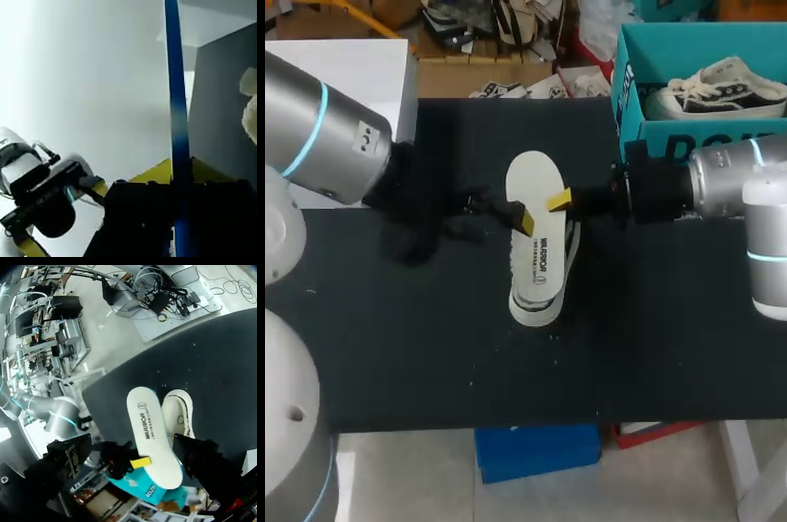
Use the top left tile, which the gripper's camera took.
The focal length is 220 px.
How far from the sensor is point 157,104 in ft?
5.184

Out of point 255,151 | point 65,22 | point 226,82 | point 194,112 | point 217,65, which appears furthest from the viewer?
point 65,22

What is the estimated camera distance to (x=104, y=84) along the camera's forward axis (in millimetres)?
1563

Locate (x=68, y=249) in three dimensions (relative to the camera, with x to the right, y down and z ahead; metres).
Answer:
(-0.598, 1.106, 1.759)

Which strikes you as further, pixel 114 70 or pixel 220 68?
pixel 114 70

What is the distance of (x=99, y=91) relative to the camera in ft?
5.180

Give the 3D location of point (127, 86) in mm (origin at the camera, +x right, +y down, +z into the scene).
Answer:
(-10, -295, 1557)

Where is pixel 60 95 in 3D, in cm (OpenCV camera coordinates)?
(-50.8, -22.0, 160.1)

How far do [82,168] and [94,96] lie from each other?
1.336 meters

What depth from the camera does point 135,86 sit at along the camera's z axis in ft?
5.102

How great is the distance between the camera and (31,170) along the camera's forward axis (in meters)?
0.270

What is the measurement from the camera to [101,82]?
156.2 centimetres

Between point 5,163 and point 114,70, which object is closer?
point 5,163

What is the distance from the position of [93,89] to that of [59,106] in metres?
0.295

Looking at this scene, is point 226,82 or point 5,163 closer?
point 5,163

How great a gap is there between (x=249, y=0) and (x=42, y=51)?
61.38 inches

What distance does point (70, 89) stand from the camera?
158.8cm

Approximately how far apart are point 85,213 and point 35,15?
1.537 metres

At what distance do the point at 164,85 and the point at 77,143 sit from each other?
77.8cm

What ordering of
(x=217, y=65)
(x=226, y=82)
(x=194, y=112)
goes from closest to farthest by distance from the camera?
(x=226, y=82)
(x=217, y=65)
(x=194, y=112)

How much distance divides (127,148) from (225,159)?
4.178 feet

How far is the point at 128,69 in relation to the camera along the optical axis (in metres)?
1.528

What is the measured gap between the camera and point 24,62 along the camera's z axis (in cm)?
157.1
